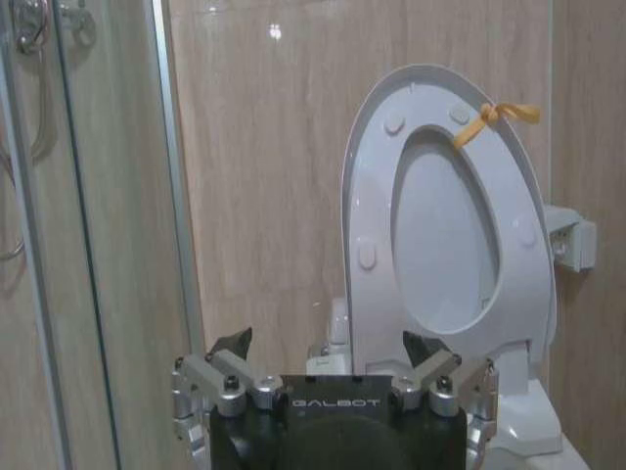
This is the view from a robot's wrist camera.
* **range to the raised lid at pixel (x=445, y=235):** 638 mm.
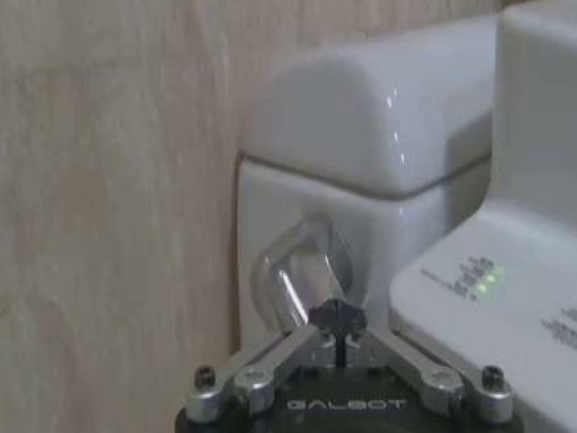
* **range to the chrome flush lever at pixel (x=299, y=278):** 228 mm.
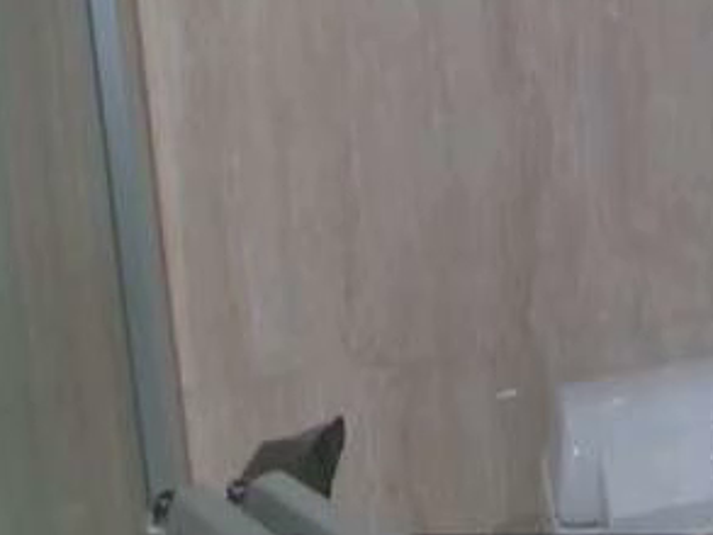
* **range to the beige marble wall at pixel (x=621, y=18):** 742 mm.
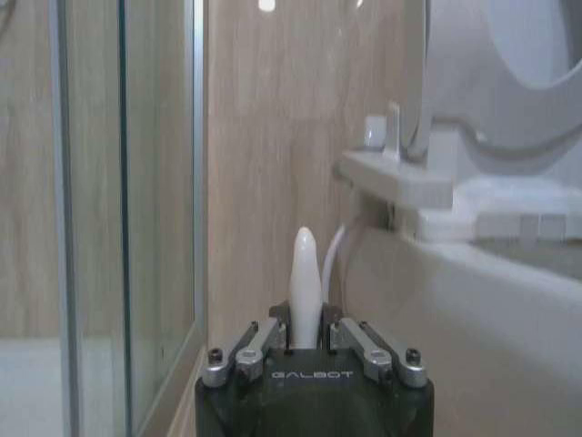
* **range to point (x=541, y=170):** 507 mm.
